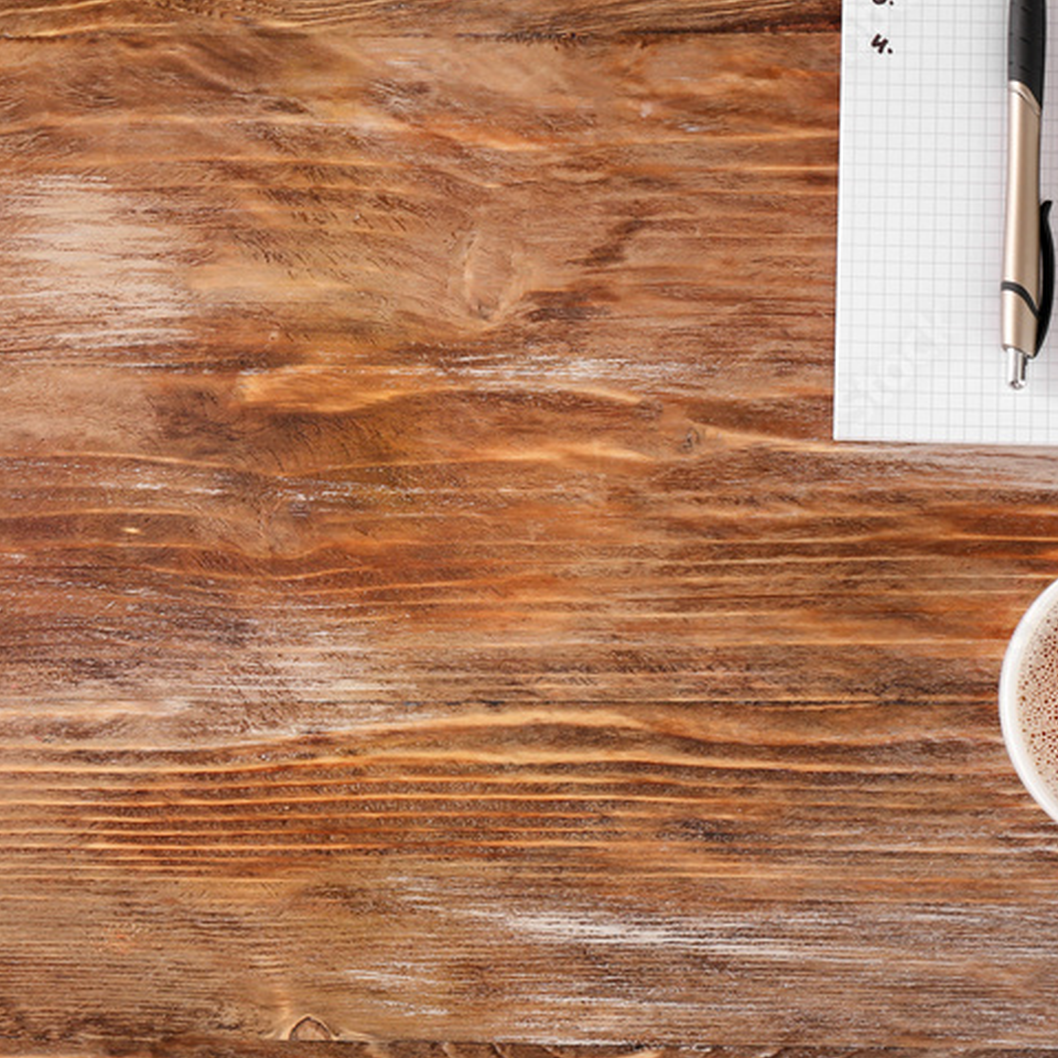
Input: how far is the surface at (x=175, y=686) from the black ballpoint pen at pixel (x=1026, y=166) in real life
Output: 30.0 centimetres
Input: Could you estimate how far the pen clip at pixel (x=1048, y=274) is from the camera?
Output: 49.6 centimetres
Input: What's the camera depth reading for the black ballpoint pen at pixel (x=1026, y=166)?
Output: 49.0 centimetres
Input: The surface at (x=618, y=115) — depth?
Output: 51.0 centimetres
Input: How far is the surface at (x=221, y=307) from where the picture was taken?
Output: 51.3 centimetres
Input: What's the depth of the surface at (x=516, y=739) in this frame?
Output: 50.9 centimetres
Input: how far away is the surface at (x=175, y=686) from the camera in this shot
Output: 51.2 centimetres
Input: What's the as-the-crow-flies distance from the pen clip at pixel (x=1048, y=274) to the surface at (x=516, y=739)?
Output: 21.3 centimetres
